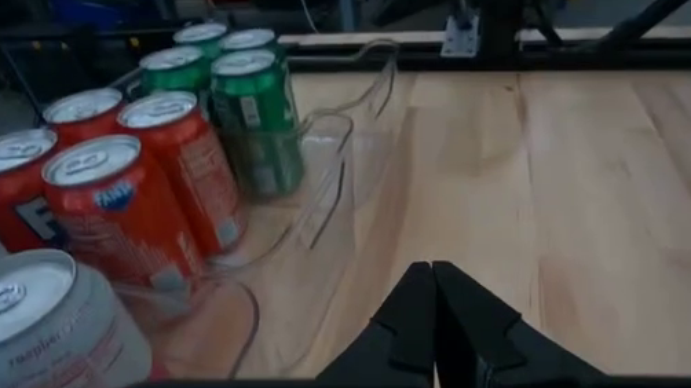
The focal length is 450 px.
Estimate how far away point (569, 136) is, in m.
0.477
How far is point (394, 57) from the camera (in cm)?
65.9
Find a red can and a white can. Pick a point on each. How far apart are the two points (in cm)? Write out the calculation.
Red can: pixel (113, 204), depth: about 25.6 cm
White can: pixel (43, 341), depth: about 16.8 cm
Gap across the image: about 5.9 cm
Depth gap = 25.6 - 16.8 = 8.8 cm
Total distance = sqrt(gap across the image^2 + depth gap^2) = sqrt(5.9^2 + 8.8^2) = 10.6 cm
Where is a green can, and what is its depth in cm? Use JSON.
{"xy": [203, 36], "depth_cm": 43.7}
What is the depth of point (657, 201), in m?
0.383
